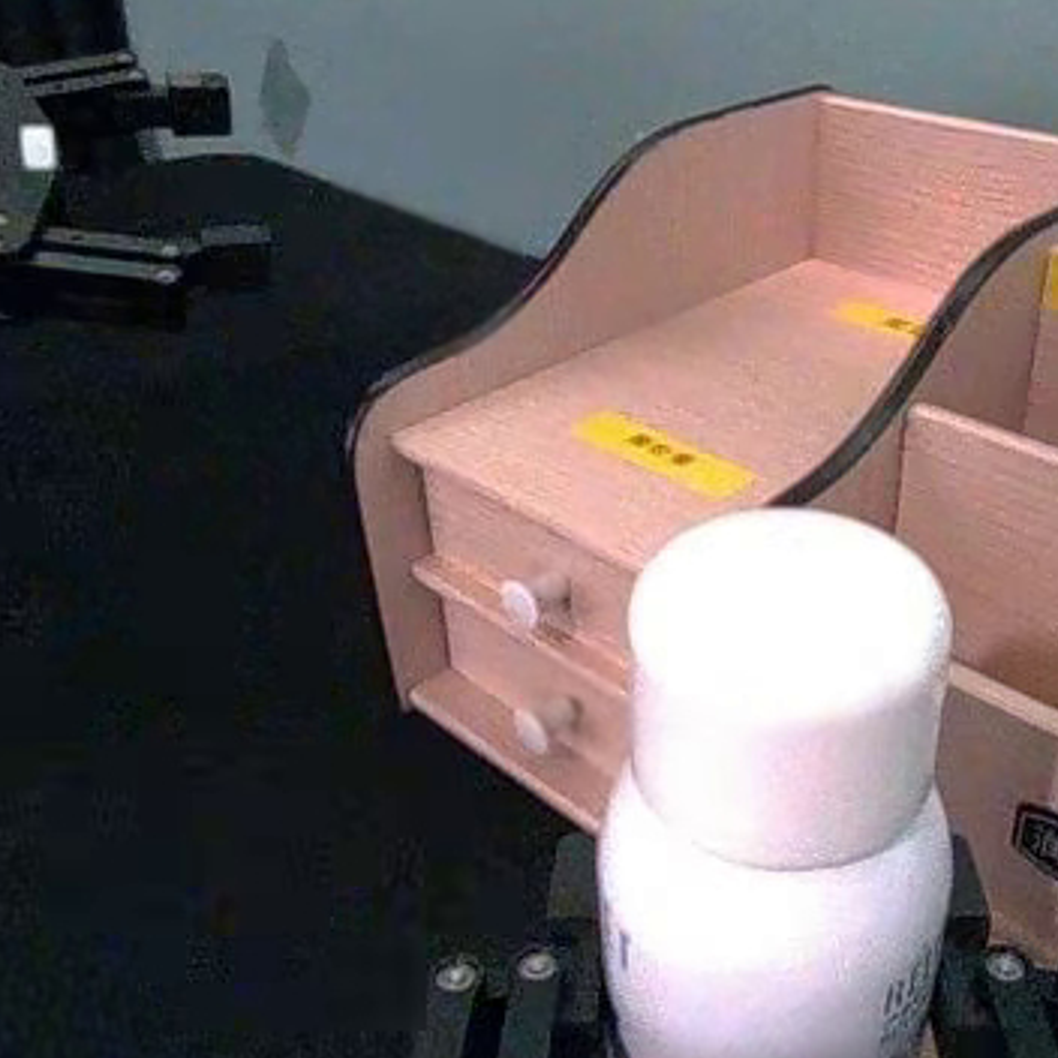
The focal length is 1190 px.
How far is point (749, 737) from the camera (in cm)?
10.9
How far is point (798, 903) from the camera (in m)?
0.119
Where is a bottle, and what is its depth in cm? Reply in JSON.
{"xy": [770, 855], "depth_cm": 11.7}
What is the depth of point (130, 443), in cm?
46.8
